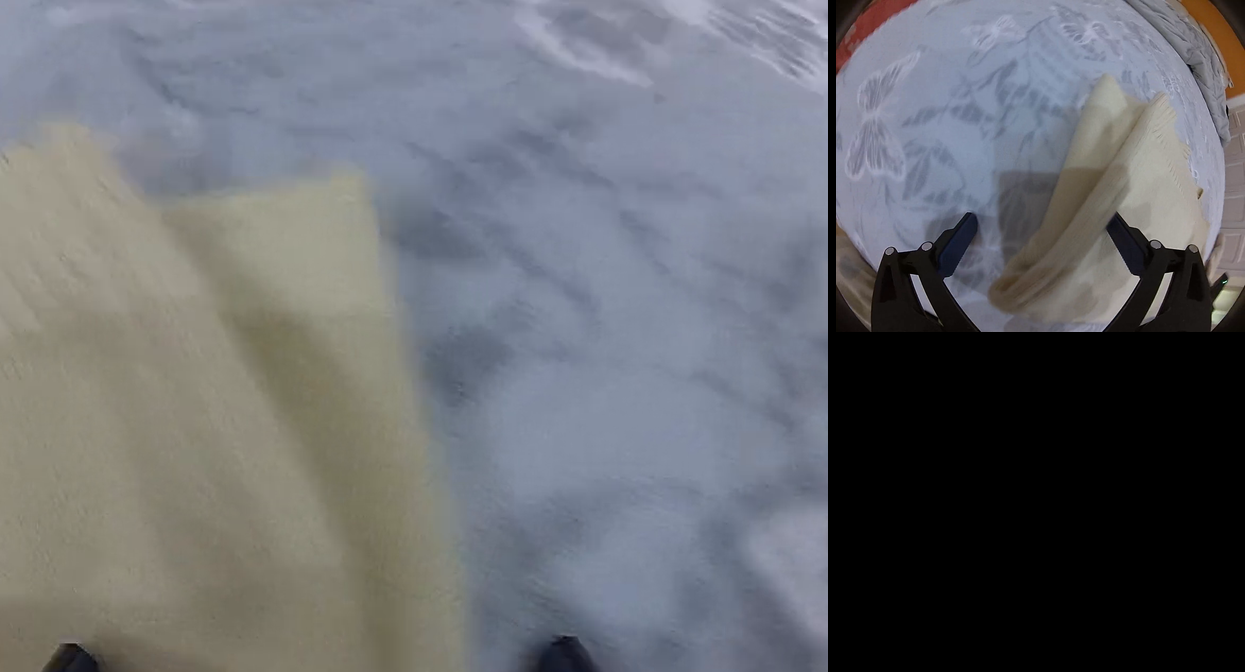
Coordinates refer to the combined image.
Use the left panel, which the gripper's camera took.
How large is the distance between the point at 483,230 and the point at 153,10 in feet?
0.52

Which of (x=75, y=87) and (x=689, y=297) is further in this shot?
(x=75, y=87)

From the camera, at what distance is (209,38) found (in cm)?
19.1

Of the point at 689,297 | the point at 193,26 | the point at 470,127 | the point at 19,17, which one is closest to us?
the point at 689,297

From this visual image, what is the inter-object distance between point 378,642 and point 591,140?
12.1cm

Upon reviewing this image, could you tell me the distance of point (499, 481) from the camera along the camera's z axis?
12.1 centimetres

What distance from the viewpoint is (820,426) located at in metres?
0.11

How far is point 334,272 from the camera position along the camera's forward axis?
0.470ft

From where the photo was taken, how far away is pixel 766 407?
0.386 feet

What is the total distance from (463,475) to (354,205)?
0.219 feet

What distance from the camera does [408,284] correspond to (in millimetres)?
141

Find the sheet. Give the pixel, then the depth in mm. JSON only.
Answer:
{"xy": [791, 321], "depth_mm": 124}

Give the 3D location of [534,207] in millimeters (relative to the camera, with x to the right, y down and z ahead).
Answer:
(27, -29, 144)

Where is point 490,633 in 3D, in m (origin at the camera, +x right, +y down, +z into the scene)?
(0.015, 0.052, 0.109)

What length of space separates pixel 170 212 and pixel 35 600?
0.330 feet

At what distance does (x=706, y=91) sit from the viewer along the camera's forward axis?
0.500 ft

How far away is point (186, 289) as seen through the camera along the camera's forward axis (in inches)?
5.79

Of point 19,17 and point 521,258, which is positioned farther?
point 19,17
